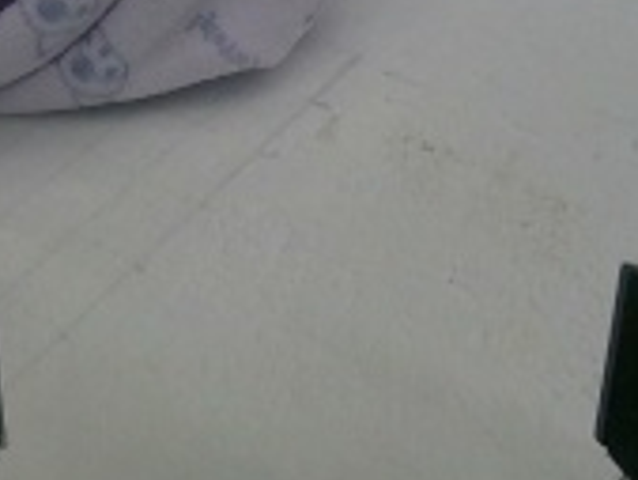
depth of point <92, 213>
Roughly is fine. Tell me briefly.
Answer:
Close to 20 centimeters.
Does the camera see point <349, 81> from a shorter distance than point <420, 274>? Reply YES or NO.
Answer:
NO
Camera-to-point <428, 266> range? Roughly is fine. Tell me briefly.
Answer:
About 19 centimeters.
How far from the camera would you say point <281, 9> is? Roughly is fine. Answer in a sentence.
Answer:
Point <281, 9> sits about 22 centimeters away.
